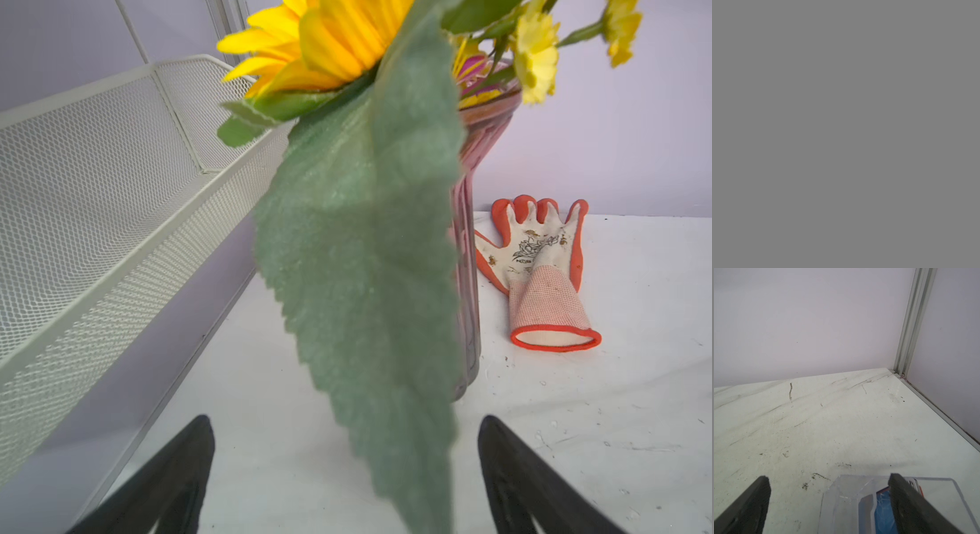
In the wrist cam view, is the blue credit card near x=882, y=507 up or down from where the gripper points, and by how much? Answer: down: 0.05 m
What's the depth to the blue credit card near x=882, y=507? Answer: about 0.13 m
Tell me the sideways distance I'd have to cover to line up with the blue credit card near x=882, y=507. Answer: right: 0.05 m
